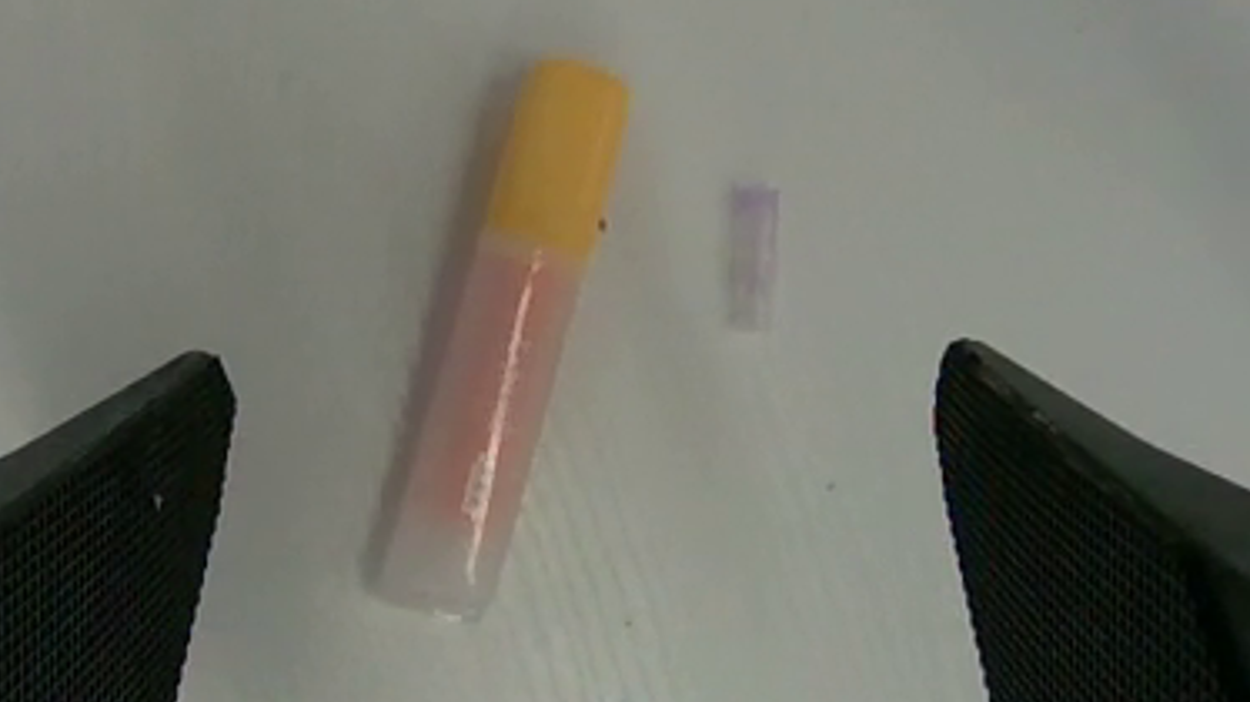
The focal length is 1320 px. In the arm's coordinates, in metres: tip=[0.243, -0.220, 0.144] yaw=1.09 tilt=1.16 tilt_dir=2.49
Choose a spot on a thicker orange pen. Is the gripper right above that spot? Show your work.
Thicker orange pen: at (489, 389)
Going straight down, the gripper lands at: (354, 449)
Error right in the picture ≈ 0.024 m
Error up in the picture ≈ 0.012 m
Picture right, in the arm's axes = (cos(yaw), sin(yaw)) = (cos(1.09), sin(1.09)) = (0.462, 0.887)
Picture up, in the arm's axes = (-sin(yaw), cos(yaw)) = (-0.887, 0.462)
Move = error right * picture right + error up * picture up = 0.024 * (0.462, 0.887) + 0.012 * (-0.887, 0.462) = (0.000, 0.027) m
New position = tip + move = (0.243, -0.220) + (0.000, 0.027) = (0.243, -0.193) m
Distance to move = sqrt(0.000^2 + 0.027^2) = 0.027 m
Lined up (within 0.02 m)? 0.027 >= 0.02, so no
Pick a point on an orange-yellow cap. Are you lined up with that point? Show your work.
Orange-yellow cap: at (549, 182)
Going straight down, the gripper lands at: (354, 449)
Error right in the picture ≈ 0.036 m
Error up in the picture ≈ 0.055 m
Picture right, in the arm's axes = (cos(yaw), sin(yaw)) = (cos(1.09), sin(1.09)) = (0.462, 0.887)
Picture up, in the arm's axes = (-sin(yaw), cos(yaw)) = (-0.887, 0.462)
Move = error right * picture right + error up * picture up = 0.036 * (0.462, 0.887) + 0.055 * (-0.887, 0.462) = (-0.032, 0.057) m
New position = tip + move = (0.243, -0.220) + (-0.032, 0.057) = (0.211, -0.163) m
Distance to move = sqrt((-0.032)^2 + 0.057^2) = 0.065 m
Lined up (within 0.02 m)? 0.065 >= 0.02, so no
